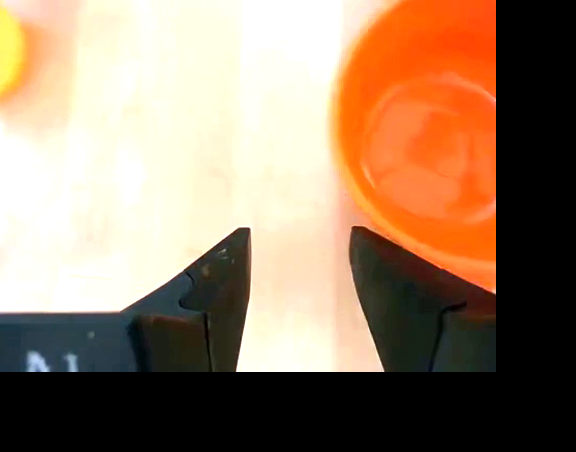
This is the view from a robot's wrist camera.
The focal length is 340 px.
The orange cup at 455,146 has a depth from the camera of 0.131 m.
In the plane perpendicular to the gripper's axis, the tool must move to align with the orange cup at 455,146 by 0.062 m to the right and 0.026 m up.
